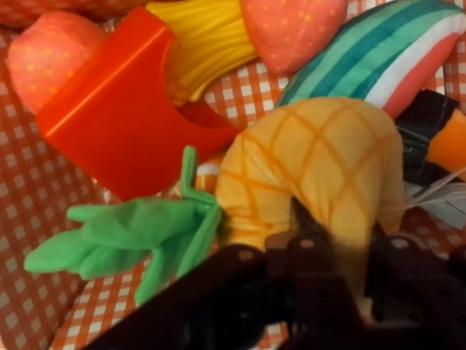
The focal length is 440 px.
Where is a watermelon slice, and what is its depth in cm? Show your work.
Position in the image: (372, 50)
Edge pixels: (340, 29), (412, 99)
Size in the image = sqrt((412 - 340)^2 + (99 - 29)^2) = 100 px
Physical size ≈ 4.5 cm
Distance from the camera = focal length * physical size / size in the image = 440 * 4.5 / 100 = 19.8 cm
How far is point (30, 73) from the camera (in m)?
0.191
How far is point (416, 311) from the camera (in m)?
0.097
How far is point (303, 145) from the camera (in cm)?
15.3
